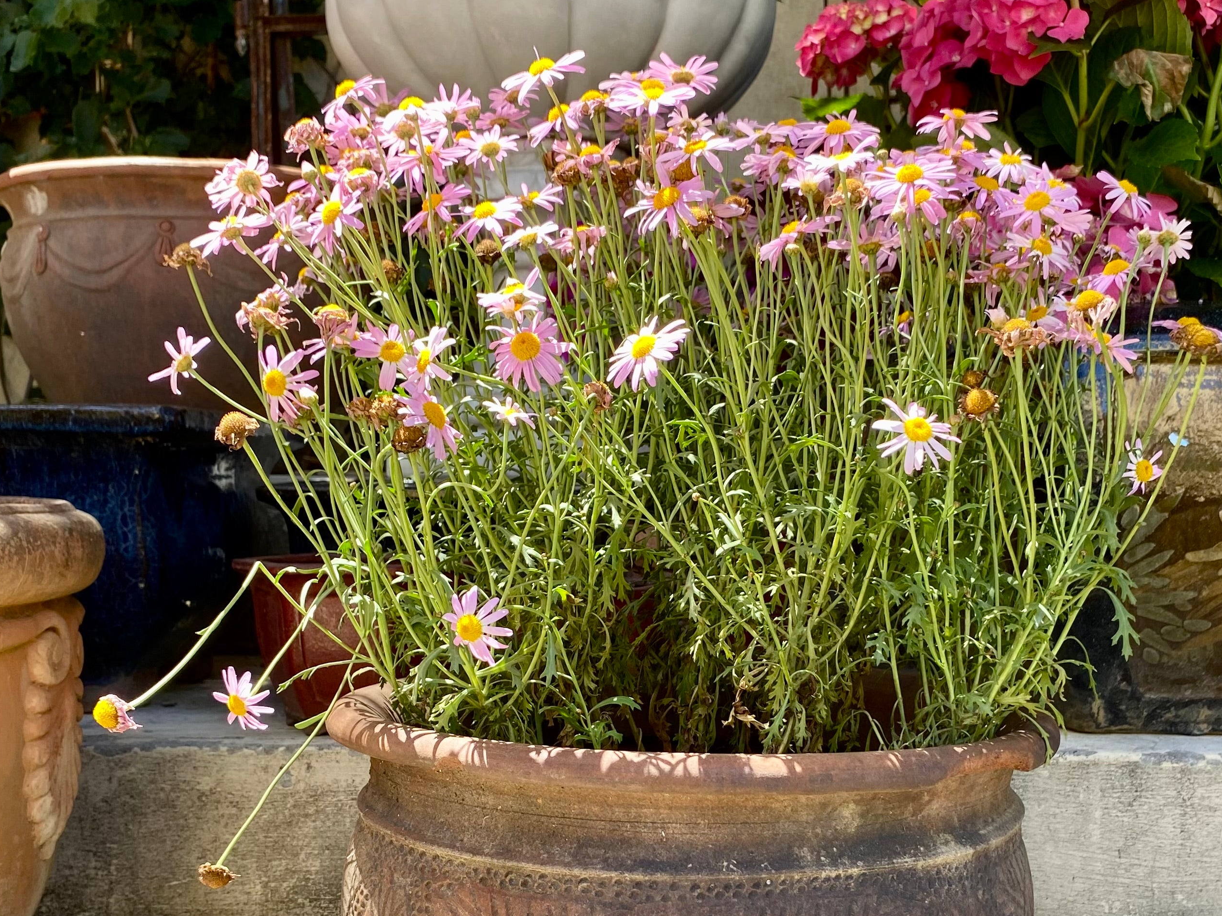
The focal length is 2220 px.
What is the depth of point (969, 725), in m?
1.335
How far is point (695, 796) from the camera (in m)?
1.232
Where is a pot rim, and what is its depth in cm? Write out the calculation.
Position in the image: (683, 772)
Edges: (327, 731), (1038, 766)
Apparent size = sqrt((1038 - 327)**2 + (766 - 731)**2) = 712 px
Actual size ~ 40.0 cm
Distance from the camera = focal length * actual size / apparent size = 2220 * 40.0 / 712 = 124.7 cm
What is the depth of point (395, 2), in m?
1.989
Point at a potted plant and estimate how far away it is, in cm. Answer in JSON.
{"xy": [693, 632], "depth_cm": 136.8}
